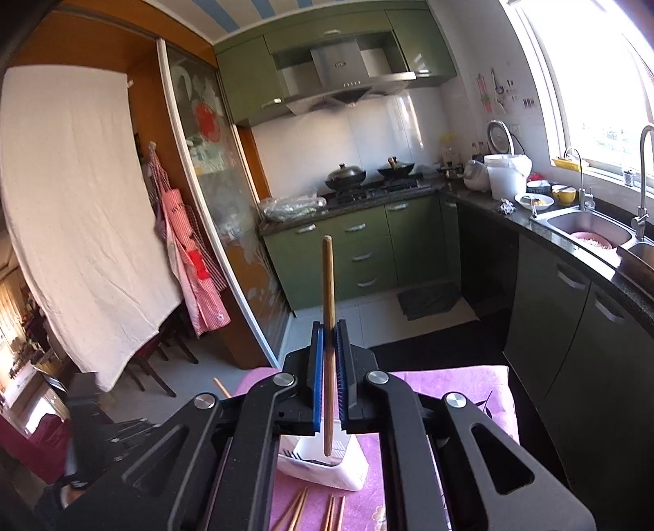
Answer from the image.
For this image, is the camera closer to the caddy at (348, 474) or not, when compared with point (486, 264)? Return a boolean.
True
How far is point (361, 391) from me, looking through this camera (mm)? Just the number.
76
Estimate the distance from the camera to point (449, 311). (in mm) Just the number.
1593
How far apart, point to point, are the caddy at (348, 474) and point (361, 391) (mm)? Just the number.
244
From point (449, 311), how far is point (196, 314) (mm)? Just the number.
1603
If you measured straight from point (240, 285) to point (486, 264) with a ruler, what would you get (mm)? Just the number.
1328
